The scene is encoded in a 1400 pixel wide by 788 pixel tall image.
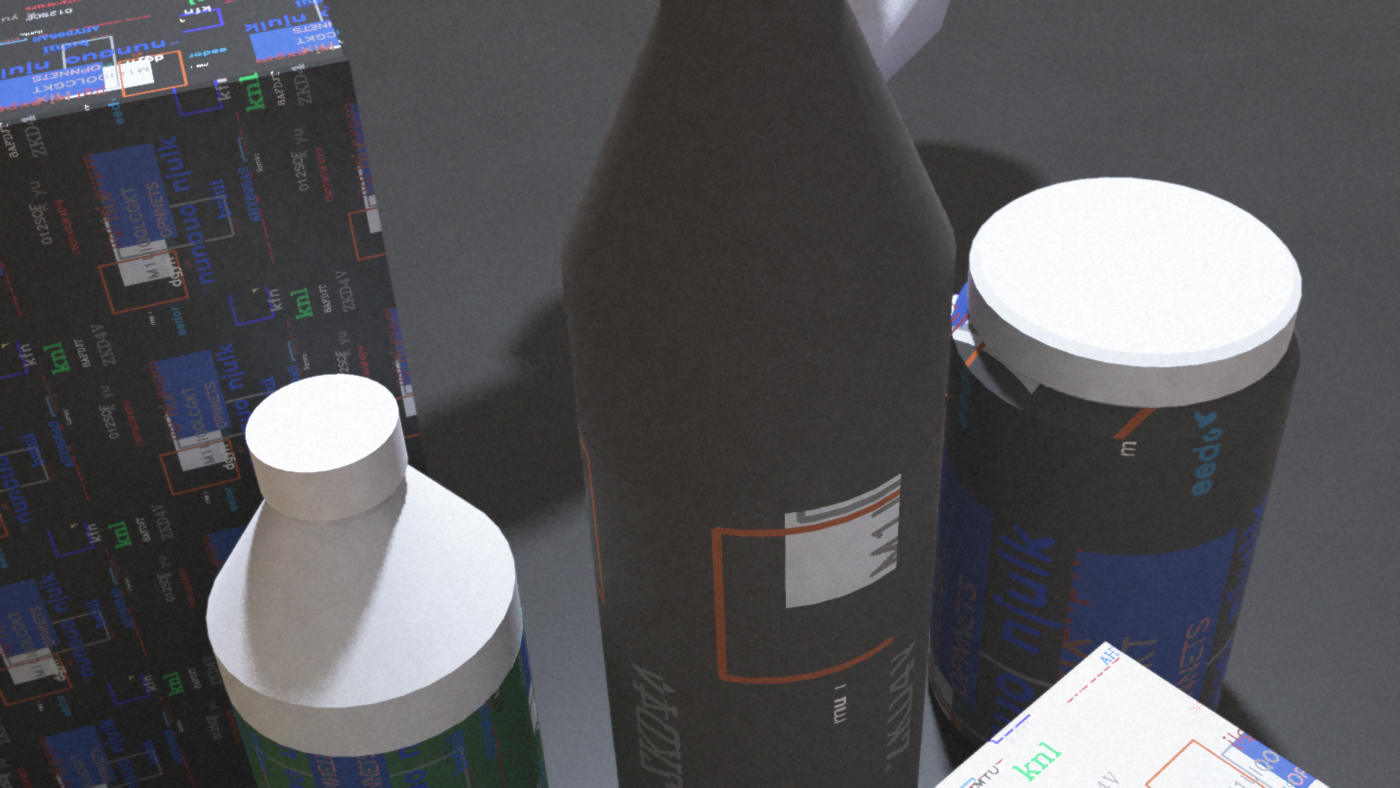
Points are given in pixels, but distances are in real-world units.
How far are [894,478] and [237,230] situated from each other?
0.486 ft

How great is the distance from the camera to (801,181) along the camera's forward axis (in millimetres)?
283

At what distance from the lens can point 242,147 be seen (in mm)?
341

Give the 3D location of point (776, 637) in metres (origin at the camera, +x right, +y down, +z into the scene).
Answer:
(0.015, 0.049, 0.335)

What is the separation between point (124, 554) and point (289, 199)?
10.2 cm

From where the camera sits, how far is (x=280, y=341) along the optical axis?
14.65 inches

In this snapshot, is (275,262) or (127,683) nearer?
(275,262)

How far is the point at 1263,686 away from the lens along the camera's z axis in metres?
0.469

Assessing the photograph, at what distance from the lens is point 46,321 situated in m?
0.350

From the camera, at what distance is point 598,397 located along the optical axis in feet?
1.038

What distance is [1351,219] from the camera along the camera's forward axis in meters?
0.648

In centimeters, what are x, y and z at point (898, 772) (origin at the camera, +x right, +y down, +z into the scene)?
(4.6, 8.8, 38.5)

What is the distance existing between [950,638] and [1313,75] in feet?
1.364

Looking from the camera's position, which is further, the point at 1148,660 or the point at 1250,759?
the point at 1148,660

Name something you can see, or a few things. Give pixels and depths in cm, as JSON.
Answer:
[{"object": "jar", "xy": [1106, 441], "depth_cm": 36.4}]

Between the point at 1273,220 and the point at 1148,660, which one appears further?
the point at 1273,220

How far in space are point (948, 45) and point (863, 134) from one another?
1.656 ft

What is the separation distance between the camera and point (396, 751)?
1.135 ft
